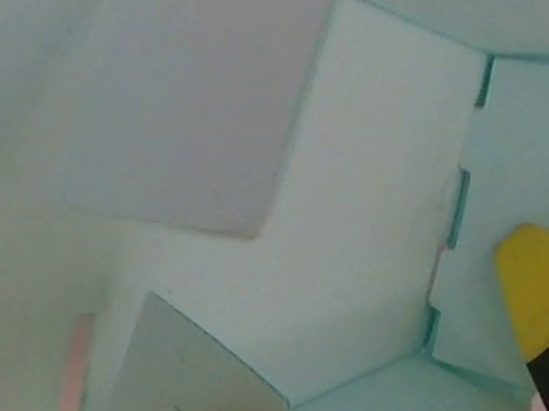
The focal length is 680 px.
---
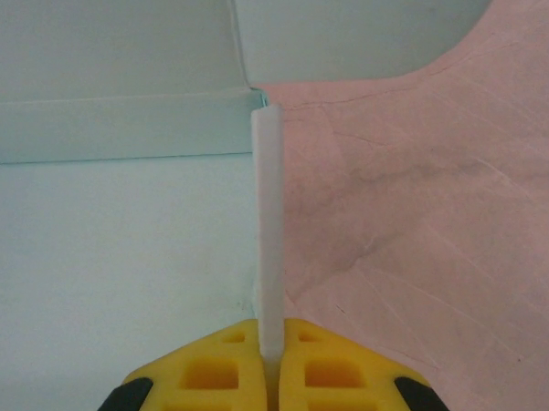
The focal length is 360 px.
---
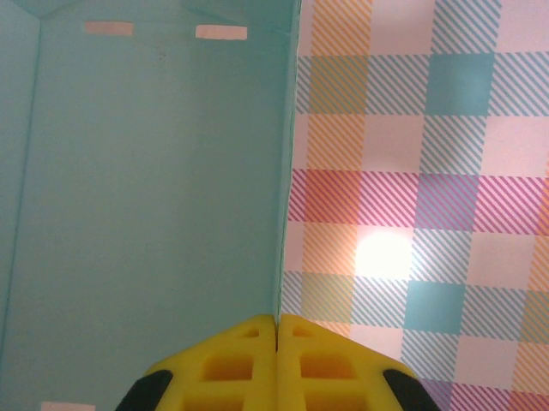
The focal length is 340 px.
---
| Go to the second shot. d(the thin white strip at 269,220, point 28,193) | 10.6 cm |
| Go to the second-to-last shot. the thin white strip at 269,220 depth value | 7.1 cm |
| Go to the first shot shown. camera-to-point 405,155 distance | 19.9 cm |
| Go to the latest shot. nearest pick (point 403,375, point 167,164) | Point 403,375 |
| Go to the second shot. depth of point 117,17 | 6.1 cm |
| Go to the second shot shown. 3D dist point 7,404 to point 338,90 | 18.8 cm |
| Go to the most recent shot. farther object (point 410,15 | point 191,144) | Point 410,15 |
